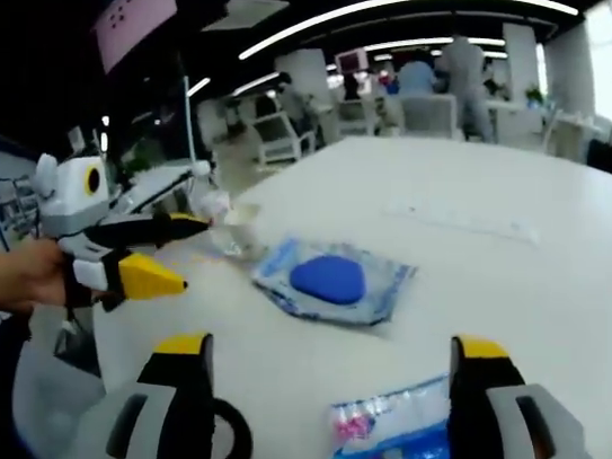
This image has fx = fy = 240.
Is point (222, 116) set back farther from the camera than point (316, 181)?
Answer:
Yes.
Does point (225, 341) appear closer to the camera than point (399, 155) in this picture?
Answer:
Yes.
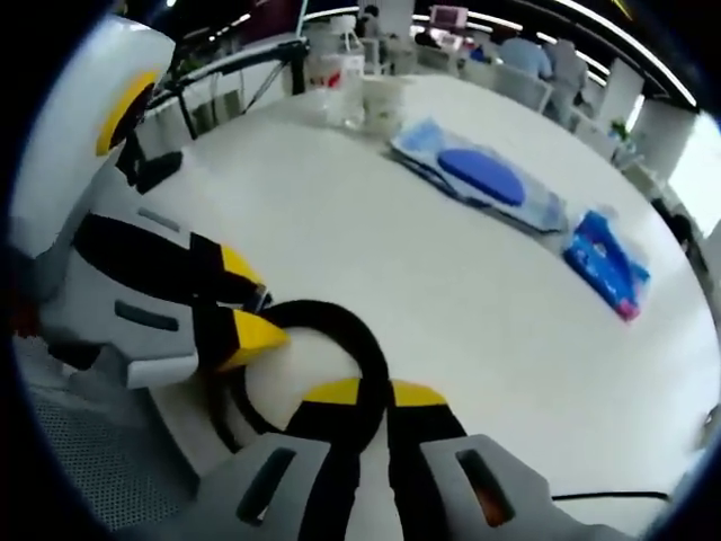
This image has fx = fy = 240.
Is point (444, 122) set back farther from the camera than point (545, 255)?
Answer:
Yes.
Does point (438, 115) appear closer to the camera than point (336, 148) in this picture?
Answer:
No.
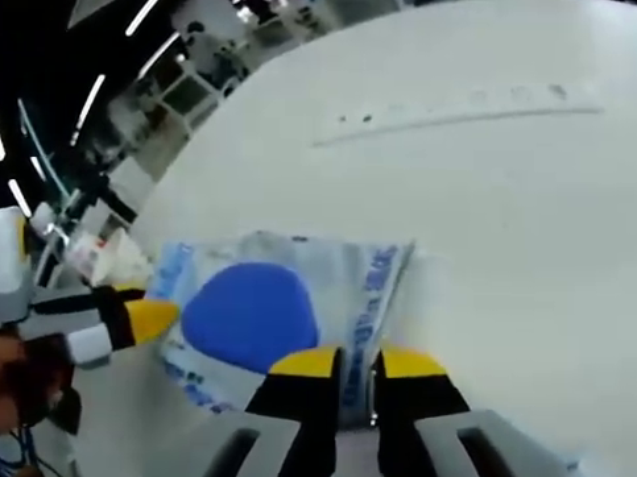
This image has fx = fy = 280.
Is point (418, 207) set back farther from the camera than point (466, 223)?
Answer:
Yes.
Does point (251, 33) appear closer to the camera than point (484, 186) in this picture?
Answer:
No.
